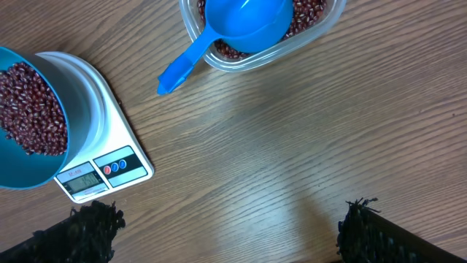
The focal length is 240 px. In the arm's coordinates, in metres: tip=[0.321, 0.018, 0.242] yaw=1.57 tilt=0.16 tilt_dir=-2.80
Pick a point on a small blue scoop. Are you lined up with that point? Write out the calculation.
Small blue scoop: at (249, 22)
Where the gripper would land: (242, 107)
Error right in the image: about 0.007 m
Error up in the image: about 0.099 m
Image right, in the arm's axes = (cos(yaw), sin(yaw)) = (cos(1.57), sin(1.57)) = (0.001, 1.000)
Image up, in the arm's axes = (-sin(yaw), cos(yaw)) = (-1.000, 0.001)
Move = error right * image right + error up * image up = 0.007 * (0.001, 1.000) + 0.099 * (-1.000, 0.001) = (-0.099, 0.007) m
Goal = tip + move = (0.321, 0.018) + (-0.099, 0.007) = (0.222, 0.025) m
Length of the move = sqrt((-0.099)^2 + 0.007^2) = 0.099 m
Lined up (within 0.02 m)? 0.099 >= 0.02, so no
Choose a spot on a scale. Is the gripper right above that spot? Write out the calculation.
Scale: at (109, 166)
Where the gripper would land: (242, 107)
Error right in the image: about -0.199 m
Error up in the image: about -0.091 m
Image right, in the arm's axes = (cos(yaw), sin(yaw)) = (cos(1.57), sin(1.57)) = (0.001, 1.000)
Image up, in the arm's axes = (-sin(yaw), cos(yaw)) = (-1.000, 0.001)
Move = error right * image right + error up * image up = -0.199 * (0.001, 1.000) + (-0.091) * (-1.000, 0.001) = (0.091, -0.199) m
Goal = tip + move = (0.321, 0.018) + (0.091, -0.199) = (0.412, -0.181) m
Length of the move = sqrt(0.091^2 + (-0.199)^2) = 0.219 m
Lined up (within 0.02 m)? 0.219 >= 0.02, so no
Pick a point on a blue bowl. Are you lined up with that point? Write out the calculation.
Blue bowl: at (28, 170)
Where the gripper would land: (242, 107)
Error right in the image: about -0.275 m
Error up in the image: about -0.073 m
Image right, in the arm's axes = (cos(yaw), sin(yaw)) = (cos(1.57), sin(1.57)) = (0.001, 1.000)
Image up, in the arm's axes = (-sin(yaw), cos(yaw)) = (-1.000, 0.001)
Move = error right * image right + error up * image up = -0.275 * (0.001, 1.000) + (-0.073) * (-1.000, 0.001) = (0.073, -0.275) m
Goal = tip + move = (0.321, 0.018) + (0.073, -0.275) = (0.394, -0.257) m
Length of the move = sqrt(0.073^2 + (-0.275)^2) = 0.285 m
Lined up (within 0.02 m)? 0.285 >= 0.02, so no
